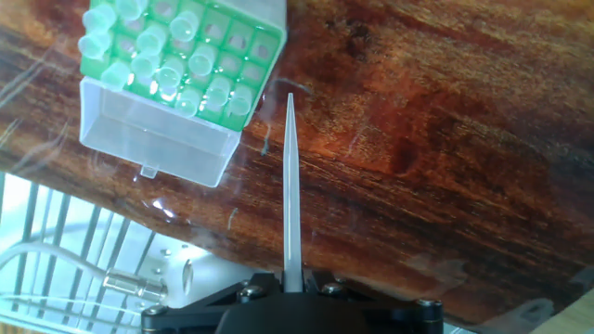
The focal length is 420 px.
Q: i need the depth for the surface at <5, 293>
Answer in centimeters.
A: 67.8 centimeters
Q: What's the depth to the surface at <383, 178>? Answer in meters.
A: 0.528 meters
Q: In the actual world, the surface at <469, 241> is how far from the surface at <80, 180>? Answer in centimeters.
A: 52.8 centimeters
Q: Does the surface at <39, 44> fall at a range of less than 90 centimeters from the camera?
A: yes
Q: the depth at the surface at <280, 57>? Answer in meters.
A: 0.434 meters
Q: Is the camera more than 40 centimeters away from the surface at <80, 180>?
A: yes
